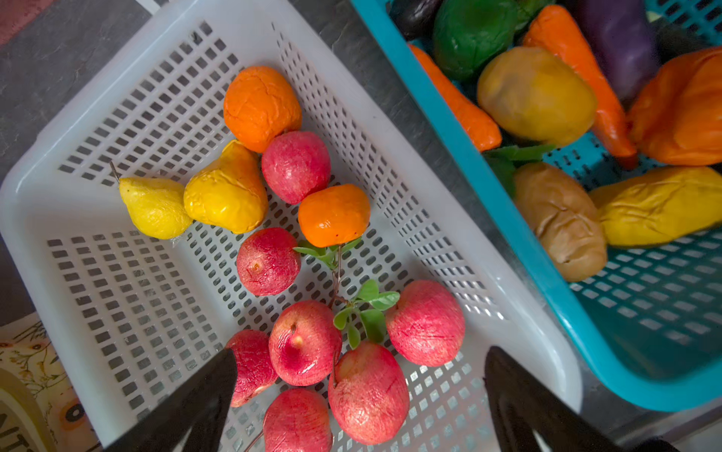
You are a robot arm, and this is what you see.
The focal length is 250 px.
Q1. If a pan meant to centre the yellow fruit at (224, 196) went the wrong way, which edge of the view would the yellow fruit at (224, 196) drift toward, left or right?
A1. Left

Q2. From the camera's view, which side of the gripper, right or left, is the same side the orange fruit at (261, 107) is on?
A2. Left

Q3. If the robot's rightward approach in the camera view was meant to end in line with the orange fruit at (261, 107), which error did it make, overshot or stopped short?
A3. Overshot

